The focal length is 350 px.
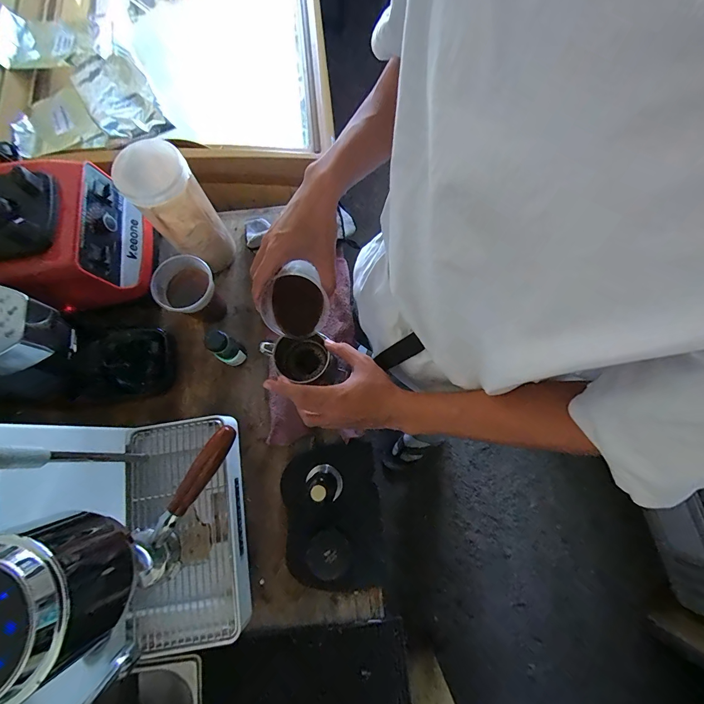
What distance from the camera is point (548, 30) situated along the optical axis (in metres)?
0.162

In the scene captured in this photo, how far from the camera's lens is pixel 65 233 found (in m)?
0.488

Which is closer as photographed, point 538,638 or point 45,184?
point 45,184

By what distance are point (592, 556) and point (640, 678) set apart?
331 millimetres

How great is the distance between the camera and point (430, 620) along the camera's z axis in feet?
3.698

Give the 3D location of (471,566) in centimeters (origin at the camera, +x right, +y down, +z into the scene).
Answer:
(41.2, 74.0, 120.5)

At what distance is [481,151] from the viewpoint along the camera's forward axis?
0.220 m

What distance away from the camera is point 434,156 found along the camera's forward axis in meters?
0.256

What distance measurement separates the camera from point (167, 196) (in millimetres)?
448

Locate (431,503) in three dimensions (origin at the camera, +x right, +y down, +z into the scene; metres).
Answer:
(0.291, 0.550, 1.274)

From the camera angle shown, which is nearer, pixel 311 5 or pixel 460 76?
pixel 460 76

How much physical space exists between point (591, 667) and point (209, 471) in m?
1.440

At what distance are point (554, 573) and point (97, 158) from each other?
1.732 metres

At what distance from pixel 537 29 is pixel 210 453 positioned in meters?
0.479

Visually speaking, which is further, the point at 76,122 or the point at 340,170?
the point at 76,122

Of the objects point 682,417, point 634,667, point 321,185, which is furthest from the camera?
point 634,667

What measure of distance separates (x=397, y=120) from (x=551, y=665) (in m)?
1.590

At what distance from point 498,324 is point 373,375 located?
16.6cm

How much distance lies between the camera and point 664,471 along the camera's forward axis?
0.779ft

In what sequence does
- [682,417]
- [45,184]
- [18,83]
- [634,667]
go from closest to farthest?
[682,417] → [45,184] → [18,83] → [634,667]

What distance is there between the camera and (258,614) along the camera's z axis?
50.6cm

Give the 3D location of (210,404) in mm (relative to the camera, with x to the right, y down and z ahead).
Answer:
(-234, 87, 577)

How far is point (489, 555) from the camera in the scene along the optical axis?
4.003 feet
